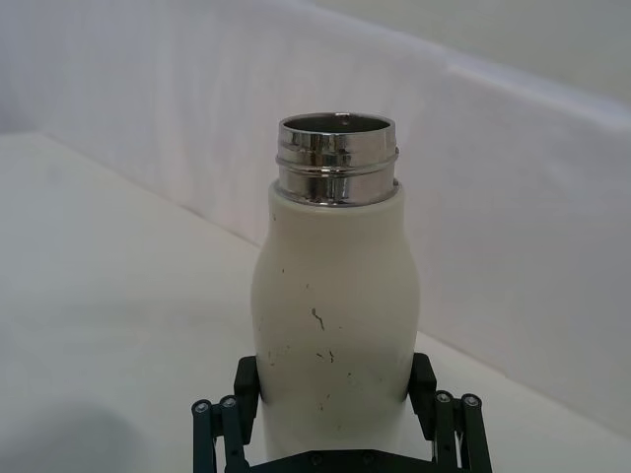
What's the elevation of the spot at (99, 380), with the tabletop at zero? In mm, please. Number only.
0

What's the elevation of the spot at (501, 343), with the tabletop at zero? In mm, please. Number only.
37

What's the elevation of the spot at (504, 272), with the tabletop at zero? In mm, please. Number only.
118

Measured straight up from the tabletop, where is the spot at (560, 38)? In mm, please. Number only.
345

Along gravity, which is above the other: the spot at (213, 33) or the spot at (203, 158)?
spot at (213, 33)

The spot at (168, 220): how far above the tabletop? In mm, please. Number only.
0

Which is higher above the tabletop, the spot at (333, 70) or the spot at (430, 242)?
spot at (333, 70)

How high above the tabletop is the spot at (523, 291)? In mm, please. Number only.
107

